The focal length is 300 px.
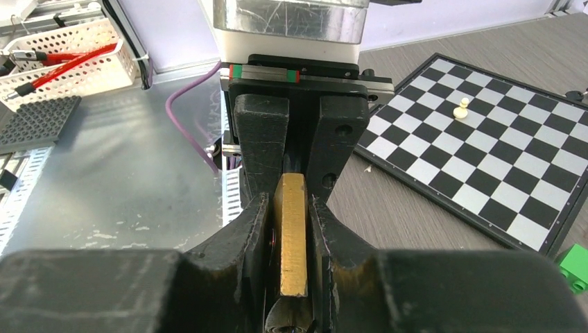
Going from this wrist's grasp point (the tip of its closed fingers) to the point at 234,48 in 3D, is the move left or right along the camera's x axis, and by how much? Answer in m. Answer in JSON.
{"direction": "left", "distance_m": 0.022}

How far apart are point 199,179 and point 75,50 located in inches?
23.32

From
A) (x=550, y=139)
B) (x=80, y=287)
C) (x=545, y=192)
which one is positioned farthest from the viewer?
(x=550, y=139)

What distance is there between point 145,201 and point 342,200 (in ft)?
1.01

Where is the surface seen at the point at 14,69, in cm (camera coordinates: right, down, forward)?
(-66.0, -22.9, 69.8)

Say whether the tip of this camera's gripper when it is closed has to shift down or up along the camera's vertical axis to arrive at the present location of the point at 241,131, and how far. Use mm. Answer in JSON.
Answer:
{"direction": "up", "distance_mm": 32}

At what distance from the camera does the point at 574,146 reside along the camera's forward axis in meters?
0.43

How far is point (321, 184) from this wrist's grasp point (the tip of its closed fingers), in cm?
1.9

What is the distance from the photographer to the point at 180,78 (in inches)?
26.72

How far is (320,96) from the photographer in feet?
0.41

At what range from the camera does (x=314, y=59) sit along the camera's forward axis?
13.0 centimetres

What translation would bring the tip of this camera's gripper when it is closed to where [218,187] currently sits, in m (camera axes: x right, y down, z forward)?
(-0.119, 0.015, 0.327)

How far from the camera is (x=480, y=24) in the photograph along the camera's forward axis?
2.454ft

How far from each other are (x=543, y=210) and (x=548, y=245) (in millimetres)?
50

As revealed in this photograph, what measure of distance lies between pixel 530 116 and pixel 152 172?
0.63 meters

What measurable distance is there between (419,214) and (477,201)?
0.07 m

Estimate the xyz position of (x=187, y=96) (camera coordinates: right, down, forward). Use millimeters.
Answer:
(-228, -149, 629)

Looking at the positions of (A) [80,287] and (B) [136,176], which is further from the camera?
(B) [136,176]

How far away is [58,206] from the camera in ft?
1.59

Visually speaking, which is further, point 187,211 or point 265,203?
point 187,211

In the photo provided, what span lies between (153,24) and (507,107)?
0.69 m

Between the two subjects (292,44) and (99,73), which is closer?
(292,44)

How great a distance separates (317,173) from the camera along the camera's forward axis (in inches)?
5.85

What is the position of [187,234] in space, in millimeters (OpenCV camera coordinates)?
(-155, 96, 428)

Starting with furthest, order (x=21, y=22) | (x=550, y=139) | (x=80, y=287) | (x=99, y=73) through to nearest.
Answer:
(x=21, y=22) > (x=99, y=73) > (x=550, y=139) > (x=80, y=287)

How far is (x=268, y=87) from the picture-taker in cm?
12.3

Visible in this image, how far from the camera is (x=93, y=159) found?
0.54 meters
